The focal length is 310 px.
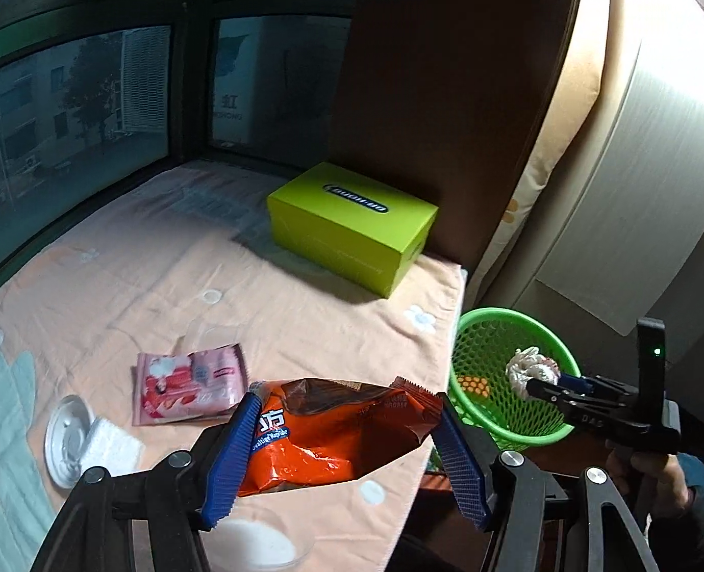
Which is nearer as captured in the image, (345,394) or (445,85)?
(345,394)

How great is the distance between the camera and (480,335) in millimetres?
550

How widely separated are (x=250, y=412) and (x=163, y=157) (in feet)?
2.741

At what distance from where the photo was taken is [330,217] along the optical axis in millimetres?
396

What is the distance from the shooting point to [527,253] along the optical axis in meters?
0.794

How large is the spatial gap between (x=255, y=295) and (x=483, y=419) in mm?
340

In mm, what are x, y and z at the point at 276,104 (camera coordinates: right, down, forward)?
(-224, -563, 827)

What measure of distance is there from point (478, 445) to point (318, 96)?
908 mm

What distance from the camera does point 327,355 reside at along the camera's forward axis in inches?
13.42

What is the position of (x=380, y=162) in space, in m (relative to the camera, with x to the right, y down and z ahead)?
(0.047, -0.200, 0.477)

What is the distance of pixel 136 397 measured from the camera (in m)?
0.253

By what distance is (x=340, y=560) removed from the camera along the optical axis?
18.4 centimetres

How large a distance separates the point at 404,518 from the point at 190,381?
243 mm

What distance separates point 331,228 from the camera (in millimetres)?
398

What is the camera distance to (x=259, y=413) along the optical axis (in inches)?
4.18

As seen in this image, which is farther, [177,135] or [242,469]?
[177,135]

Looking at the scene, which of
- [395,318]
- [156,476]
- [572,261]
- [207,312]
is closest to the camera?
[156,476]

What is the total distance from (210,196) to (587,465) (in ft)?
4.971

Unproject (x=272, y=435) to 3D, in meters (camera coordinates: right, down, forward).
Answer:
(-0.029, 0.055, 0.103)

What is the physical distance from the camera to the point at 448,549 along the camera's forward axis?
60.0 centimetres

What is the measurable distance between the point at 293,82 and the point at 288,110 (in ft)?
0.307

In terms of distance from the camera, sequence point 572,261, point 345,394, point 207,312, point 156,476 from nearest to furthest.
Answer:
point 156,476, point 345,394, point 207,312, point 572,261

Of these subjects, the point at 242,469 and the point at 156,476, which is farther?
the point at 242,469
